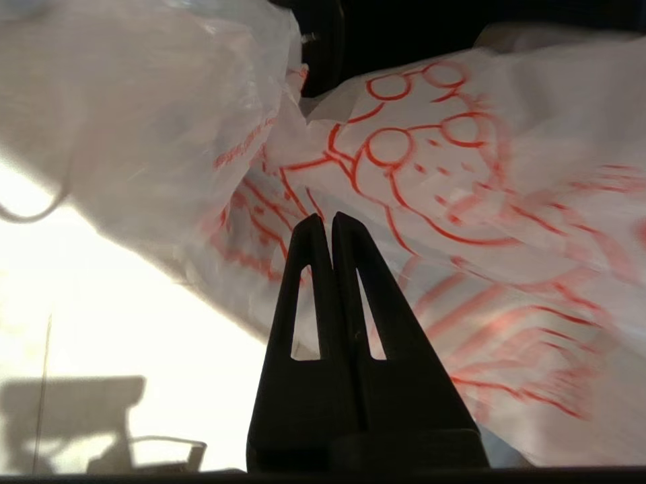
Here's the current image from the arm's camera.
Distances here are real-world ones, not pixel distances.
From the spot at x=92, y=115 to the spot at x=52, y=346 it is 24.6 centimetres.
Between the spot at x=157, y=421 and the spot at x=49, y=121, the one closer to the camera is the spot at x=49, y=121.
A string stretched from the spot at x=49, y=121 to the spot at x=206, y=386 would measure 35.9 centimetres.
